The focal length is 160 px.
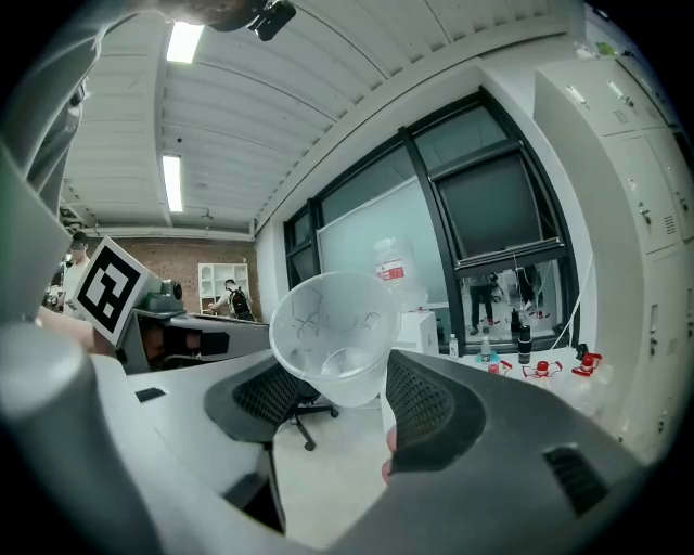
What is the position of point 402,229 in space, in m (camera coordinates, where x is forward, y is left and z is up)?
(1.508, -0.562, 0.420)

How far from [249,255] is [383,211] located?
123.38 inches

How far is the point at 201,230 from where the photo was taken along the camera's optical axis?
8.523ft

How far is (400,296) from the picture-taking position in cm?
86.4

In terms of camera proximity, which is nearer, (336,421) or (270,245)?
(336,421)

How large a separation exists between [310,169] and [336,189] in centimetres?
47.1

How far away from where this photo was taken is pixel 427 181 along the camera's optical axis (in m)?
1.21

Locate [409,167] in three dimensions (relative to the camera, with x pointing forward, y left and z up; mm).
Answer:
(1461, -668, 1090)

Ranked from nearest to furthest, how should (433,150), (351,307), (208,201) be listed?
(351,307)
(433,150)
(208,201)

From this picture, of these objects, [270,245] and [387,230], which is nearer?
[387,230]

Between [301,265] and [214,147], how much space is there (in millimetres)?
2152

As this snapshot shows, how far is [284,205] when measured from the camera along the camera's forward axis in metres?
2.57

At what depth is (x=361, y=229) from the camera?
6.136 feet

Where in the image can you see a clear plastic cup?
[331, 337]

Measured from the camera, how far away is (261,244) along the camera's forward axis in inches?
129.81

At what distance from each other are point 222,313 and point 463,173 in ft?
13.31

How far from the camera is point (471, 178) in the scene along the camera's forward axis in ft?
3.52

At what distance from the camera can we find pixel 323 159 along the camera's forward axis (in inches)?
70.05
